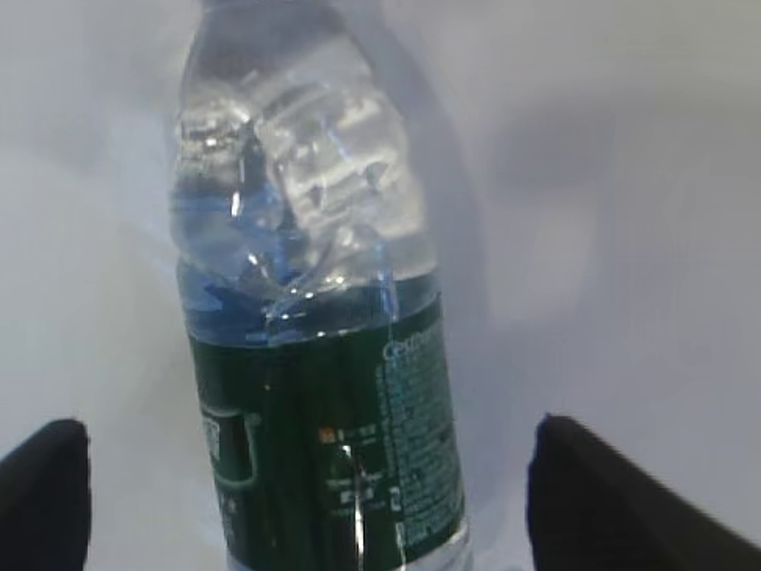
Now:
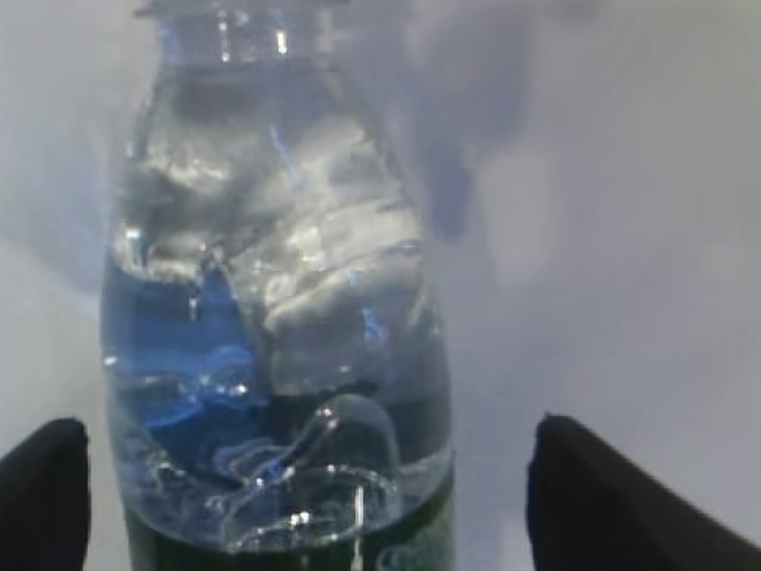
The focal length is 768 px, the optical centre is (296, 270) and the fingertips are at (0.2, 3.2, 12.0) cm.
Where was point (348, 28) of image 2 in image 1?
[338, 0]
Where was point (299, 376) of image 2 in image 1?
[316, 208]
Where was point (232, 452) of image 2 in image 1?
[270, 270]
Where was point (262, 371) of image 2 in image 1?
[288, 208]
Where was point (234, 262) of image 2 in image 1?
[264, 129]
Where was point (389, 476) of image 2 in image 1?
[388, 286]
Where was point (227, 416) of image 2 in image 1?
[265, 245]
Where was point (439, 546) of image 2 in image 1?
[431, 354]
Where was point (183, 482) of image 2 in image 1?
[236, 296]
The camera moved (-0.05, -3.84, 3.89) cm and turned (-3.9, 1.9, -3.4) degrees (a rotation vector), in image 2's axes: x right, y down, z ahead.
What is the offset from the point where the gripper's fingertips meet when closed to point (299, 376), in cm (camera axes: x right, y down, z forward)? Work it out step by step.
In image 1: (316, 208)
Lens distortion: small
Corrected for the turn = (316, 208) rotated by (3.9, -1.9, 3.4) degrees = (296, 156)
Disparity in y = 156 - 376 = -220 px
Pixels from centre = 156 - 270 = -114 px
Depth = (focal length * move down - pixels from centre * move ahead) / disparity = (768 * (-3.84) - (-114) * 3.89) / (-220) = (-2949.12 - (-443.46)) / (-220) = -2505.66 / (-220) = 11.4 cm
Right of the camera = (x - centre x) * depth / focal length = (299 - 296) * 11.4 / 768 = 0.0 cm
Down from the camera = (y - centre y) * depth / focal length = (376 - 270) * 11.4 / 768 = 1.6 cm
Offset = (right, down, depth) - fingertips = (0.0, 1.6, 11.4) - (0.2, 3.2, 12.0) = (-0.2, -1.6, -0.6) cm
Would the fingertips close on that exact spot? maybe
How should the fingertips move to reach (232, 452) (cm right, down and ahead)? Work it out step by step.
In image 1: (270, 270)
Lens distortion: small
Corrected for the turn = (270, 270) rotated by (3.9, -1.9, 3.4) degrees = (246, 215)
Disparity in y = 215 - 452 = -237 px
Pixels from centre = 215 - 270 = -55 px
Depth = (focal length * move down - pixels from centre * move ahead) / disparity = (768 * (-3.84) - (-55) * 3.89) / (-237) = (-2949.12 - (-213.95)) / (-237) = -2735.17 / (-237) = 11.5 cm
Right of the camera = (x - centre x) * depth / focal length = (232 - 296) * 11.5 / 768 = -1.0 cm
Down from the camera = (y - centre y) * depth / focal length = (452 - 270) * 11.5 / 768 = 2.7 cm
Offset = (right, down, depth) - fingertips = (-1.0, 2.7, 11.5) - (0.2, 3.2, 12.0) = (-1.2, -0.5, -0.5) cm
Would the fingertips close on that exact spot? yes
